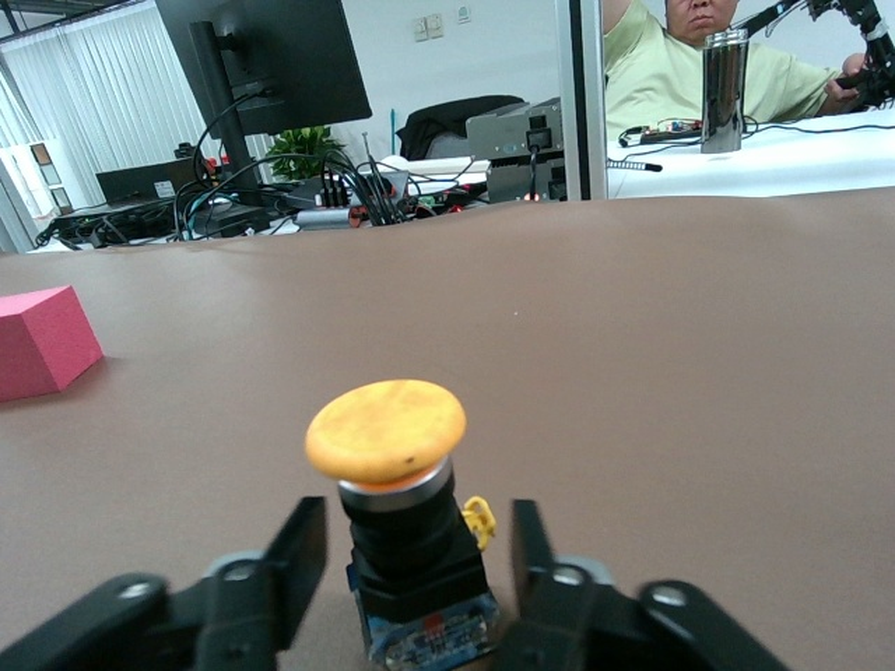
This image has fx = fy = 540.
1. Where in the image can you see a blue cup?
I can't answer that: there isn't a blue cup in the photo.
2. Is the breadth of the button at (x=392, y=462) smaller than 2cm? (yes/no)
No.
